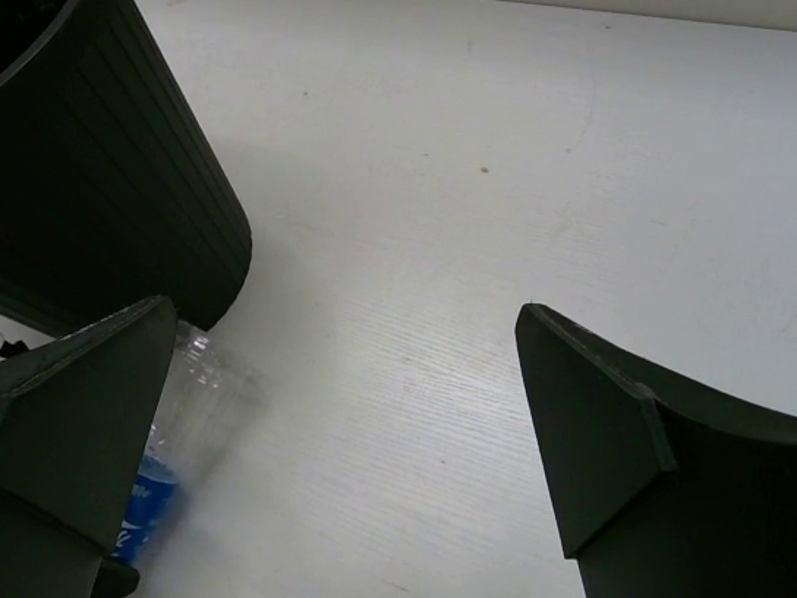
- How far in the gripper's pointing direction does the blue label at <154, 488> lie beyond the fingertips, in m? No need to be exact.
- about 0.04m
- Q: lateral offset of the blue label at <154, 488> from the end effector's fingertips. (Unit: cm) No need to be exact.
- 14cm to the left
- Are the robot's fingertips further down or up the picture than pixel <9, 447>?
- up
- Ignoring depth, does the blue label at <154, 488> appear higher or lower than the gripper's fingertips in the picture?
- lower
